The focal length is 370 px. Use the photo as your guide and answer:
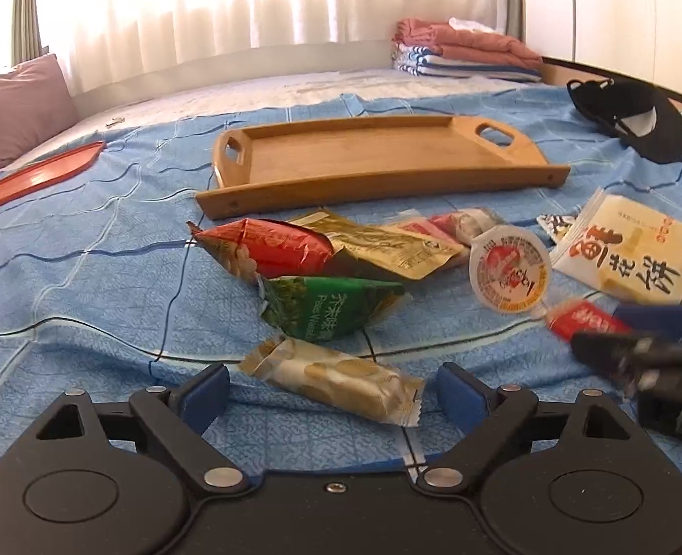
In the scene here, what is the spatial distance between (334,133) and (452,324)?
0.388 meters

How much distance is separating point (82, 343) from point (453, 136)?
0.500 meters

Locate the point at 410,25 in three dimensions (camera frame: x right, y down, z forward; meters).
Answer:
(0.313, -1.133, 1.396)

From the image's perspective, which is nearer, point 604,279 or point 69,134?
point 604,279

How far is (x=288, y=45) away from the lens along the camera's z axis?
4.692 ft

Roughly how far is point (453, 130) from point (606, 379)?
1.529ft

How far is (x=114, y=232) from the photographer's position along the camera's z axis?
29.6 centimetres

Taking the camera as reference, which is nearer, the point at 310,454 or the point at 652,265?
the point at 310,454

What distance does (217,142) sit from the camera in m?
0.378

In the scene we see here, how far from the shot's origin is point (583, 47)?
3.317ft

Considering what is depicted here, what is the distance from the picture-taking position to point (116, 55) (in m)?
1.253

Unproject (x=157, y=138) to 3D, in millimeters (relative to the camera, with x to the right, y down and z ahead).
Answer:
(-336, -256, 600)

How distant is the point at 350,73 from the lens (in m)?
1.397

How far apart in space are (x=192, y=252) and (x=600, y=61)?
4.910ft

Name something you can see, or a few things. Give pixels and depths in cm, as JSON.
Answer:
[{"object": "cracker packet", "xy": [338, 386], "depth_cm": 14.5}]

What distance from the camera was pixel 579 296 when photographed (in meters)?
0.203

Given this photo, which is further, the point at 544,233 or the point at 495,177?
the point at 495,177

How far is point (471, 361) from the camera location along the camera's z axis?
0.167 meters
